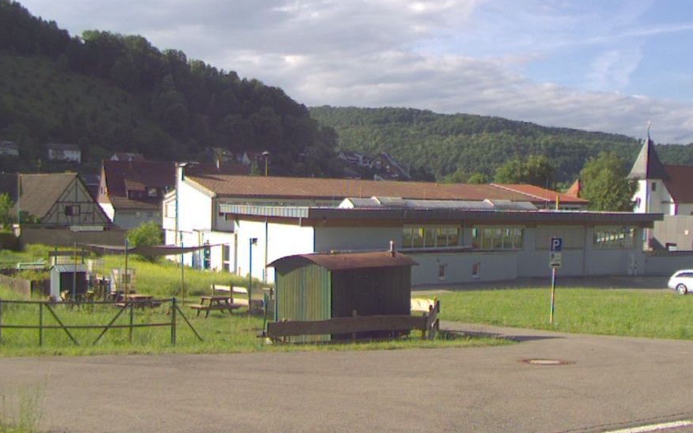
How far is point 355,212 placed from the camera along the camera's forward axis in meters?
50.9

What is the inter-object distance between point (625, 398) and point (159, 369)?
5.64m

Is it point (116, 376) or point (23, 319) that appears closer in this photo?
point (116, 376)

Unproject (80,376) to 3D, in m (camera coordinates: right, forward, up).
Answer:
(-3.37, 9.46, -1.95)

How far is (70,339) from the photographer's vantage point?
51.9 ft

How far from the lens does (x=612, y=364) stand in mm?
11083

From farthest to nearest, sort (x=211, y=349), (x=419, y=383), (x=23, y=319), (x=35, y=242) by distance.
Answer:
(x=35, y=242), (x=23, y=319), (x=211, y=349), (x=419, y=383)

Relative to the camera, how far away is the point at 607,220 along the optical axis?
2482 inches

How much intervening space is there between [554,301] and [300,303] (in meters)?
17.2

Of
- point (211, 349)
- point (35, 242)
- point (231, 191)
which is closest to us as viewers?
point (211, 349)

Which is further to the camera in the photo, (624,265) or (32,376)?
(624,265)

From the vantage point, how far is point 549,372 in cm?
994

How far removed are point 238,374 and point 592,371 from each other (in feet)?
14.7

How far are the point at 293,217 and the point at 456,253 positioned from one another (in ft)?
36.8

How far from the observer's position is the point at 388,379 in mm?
9191

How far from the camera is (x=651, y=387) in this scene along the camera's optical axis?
28.4ft

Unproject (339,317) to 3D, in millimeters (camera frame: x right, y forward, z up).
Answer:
(-180, 17123, -2156)

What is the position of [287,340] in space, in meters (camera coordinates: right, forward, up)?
(-1.14, 14.57, -2.27)

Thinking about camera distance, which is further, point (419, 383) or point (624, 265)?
point (624, 265)

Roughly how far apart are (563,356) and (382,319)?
597 centimetres

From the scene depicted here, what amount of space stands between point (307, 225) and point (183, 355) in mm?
37638

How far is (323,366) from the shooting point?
10576mm

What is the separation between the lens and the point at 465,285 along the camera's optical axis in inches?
1696
